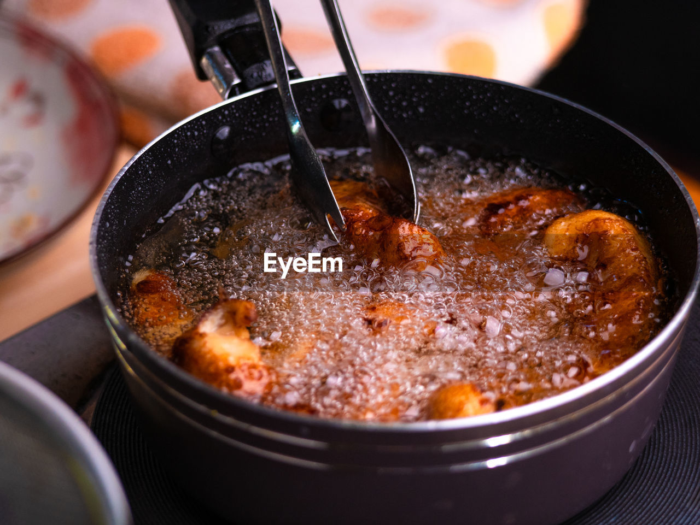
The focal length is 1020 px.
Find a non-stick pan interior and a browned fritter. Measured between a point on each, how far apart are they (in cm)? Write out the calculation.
Non-stick pan interior: pixel (411, 122), depth: about 34.1 cm
Browned fritter: pixel (611, 271), depth: about 27.7 cm
Gap in the image plane: about 7.0 cm
Depth gap = 34.1 - 27.7 = 6.4 cm
Straight-line distance = sqrt(gap in the image plane^2 + depth gap^2) = sqrt(7.0^2 + 6.4^2) = 9.5 cm
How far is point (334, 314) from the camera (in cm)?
27.1
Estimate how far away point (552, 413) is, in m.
0.22
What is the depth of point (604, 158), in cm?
31.6
